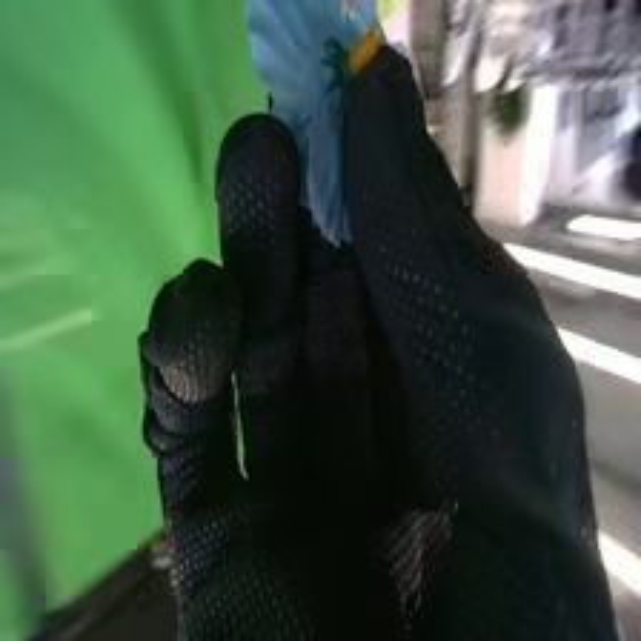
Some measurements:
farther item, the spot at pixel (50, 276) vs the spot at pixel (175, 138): the spot at pixel (175, 138)
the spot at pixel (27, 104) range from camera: 859 mm
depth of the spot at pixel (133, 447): 1143 mm
